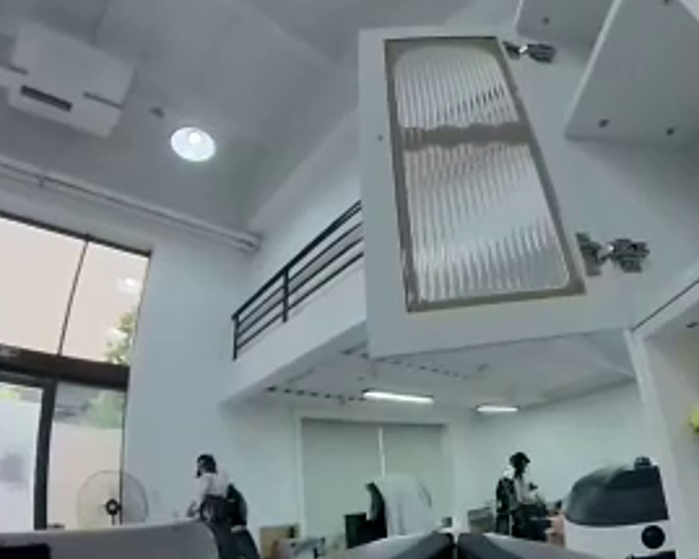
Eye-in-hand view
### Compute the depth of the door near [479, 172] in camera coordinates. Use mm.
505 mm

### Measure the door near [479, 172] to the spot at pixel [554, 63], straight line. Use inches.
13.2 in

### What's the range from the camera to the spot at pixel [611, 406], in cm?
466.4 cm

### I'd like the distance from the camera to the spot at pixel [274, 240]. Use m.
5.611 m

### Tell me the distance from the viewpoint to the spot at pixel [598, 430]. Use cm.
468.8 cm

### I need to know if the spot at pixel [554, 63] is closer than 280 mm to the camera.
Nope

